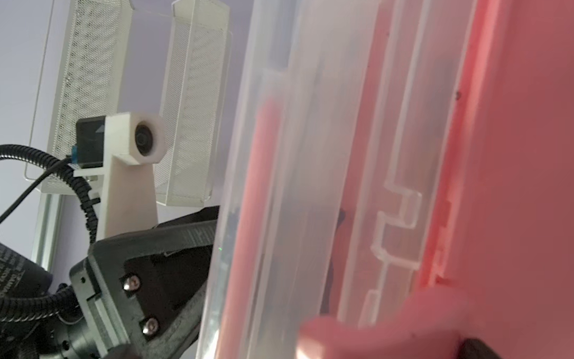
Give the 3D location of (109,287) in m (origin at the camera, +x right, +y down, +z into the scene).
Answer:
(-0.086, 0.048, 0.177)

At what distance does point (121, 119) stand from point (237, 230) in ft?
0.439

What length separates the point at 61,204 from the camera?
65.5cm

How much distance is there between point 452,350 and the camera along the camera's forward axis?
0.089 metres

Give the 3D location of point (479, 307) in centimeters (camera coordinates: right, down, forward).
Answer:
(5.5, 3.4, 10.3)

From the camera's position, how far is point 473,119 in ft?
0.301

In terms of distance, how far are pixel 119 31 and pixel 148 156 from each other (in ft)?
1.592

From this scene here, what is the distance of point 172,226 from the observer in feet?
0.628

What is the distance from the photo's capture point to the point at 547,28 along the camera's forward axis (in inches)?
3.66

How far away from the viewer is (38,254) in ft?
2.098

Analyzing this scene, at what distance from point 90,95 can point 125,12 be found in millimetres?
145

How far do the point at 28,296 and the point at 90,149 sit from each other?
0.306ft

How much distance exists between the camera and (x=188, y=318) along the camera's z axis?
0.183m

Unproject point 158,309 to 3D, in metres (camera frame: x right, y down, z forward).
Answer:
(-0.063, 0.059, 0.181)

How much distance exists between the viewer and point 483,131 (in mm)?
93

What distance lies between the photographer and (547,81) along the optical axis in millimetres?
96
